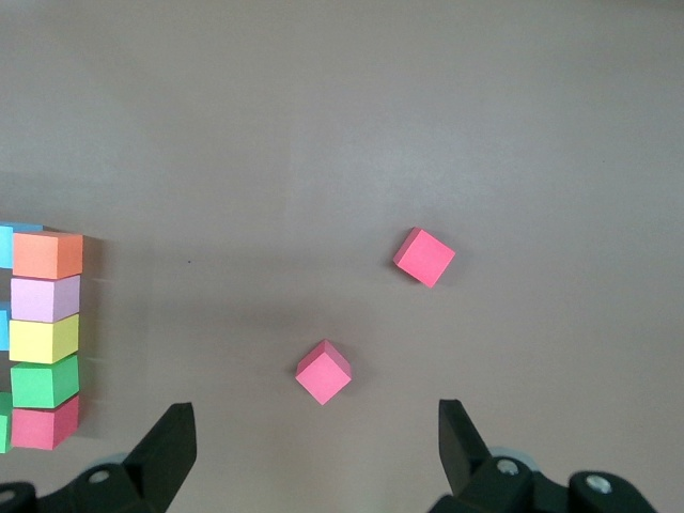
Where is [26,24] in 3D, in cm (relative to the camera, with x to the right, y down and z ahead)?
(-46.2, -34.0, 59.8)

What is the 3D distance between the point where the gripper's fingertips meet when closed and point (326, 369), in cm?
44.8

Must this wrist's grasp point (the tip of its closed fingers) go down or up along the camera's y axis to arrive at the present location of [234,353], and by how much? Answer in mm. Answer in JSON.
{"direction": "down", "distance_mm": 92}

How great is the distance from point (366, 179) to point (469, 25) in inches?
10.63

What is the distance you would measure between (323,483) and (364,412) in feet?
0.475

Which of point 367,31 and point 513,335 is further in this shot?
point 513,335

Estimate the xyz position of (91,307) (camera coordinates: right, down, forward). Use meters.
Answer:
(-0.400, 0.078, 0.648)

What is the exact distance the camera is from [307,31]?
1.973 feet

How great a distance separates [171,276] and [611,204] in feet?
2.270

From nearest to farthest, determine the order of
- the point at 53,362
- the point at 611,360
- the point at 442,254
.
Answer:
the point at 442,254
the point at 53,362
the point at 611,360

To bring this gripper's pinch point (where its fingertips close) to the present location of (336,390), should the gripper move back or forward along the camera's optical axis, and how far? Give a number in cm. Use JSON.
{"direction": "forward", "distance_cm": 44.0}

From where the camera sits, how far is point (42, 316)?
584 mm

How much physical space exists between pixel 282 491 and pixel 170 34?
2.425 feet

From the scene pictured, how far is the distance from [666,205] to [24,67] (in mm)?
991

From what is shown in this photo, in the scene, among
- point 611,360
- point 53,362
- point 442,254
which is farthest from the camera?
point 611,360

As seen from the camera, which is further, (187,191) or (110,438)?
(110,438)

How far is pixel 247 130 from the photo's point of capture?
0.618 meters

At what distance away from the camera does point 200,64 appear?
0.606 meters

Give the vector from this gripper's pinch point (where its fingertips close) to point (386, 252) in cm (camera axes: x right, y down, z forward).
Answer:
(7.6, -6.8, 47.7)

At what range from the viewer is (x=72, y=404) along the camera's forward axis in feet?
2.130

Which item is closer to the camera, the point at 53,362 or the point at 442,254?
the point at 442,254

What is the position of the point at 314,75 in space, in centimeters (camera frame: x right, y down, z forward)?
(-4.4, -27.0, 60.9)

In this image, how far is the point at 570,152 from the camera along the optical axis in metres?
0.624

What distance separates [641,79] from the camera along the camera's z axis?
2.007 ft

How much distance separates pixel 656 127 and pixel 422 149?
0.357 meters

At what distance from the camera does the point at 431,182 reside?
0.628 meters

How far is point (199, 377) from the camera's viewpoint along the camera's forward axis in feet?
2.175
